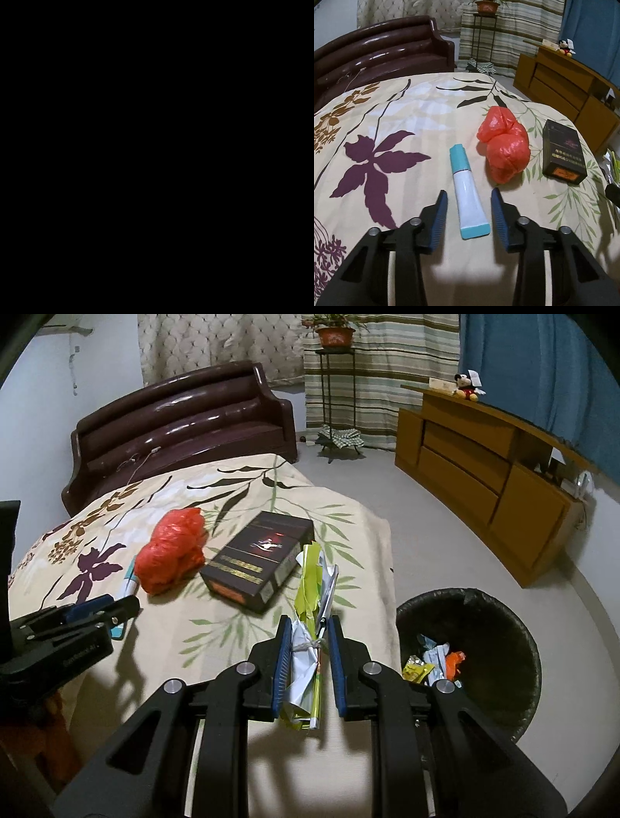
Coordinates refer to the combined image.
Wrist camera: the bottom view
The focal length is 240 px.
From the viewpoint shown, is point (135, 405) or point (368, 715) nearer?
point (368, 715)

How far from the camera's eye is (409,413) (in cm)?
129.5

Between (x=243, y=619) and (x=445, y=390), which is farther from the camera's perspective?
(x=445, y=390)

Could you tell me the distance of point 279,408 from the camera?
151.4 centimetres

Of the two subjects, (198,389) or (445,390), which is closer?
(445,390)

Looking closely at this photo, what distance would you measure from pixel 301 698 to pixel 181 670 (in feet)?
0.32

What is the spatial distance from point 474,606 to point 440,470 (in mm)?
1286

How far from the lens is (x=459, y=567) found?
0.96 m

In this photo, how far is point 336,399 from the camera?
5.525 feet

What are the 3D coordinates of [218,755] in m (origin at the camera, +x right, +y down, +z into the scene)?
(-0.022, 0.046, 0.041)

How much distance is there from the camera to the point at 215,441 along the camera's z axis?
1472mm

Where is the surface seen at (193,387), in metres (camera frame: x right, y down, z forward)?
(-1.029, -1.560, 1.489)

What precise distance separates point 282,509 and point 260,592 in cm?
13.1

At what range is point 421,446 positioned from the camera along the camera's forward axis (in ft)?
4.36

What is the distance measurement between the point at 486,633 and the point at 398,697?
33.0 cm

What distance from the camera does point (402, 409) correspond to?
1.38 m

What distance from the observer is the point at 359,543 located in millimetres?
209
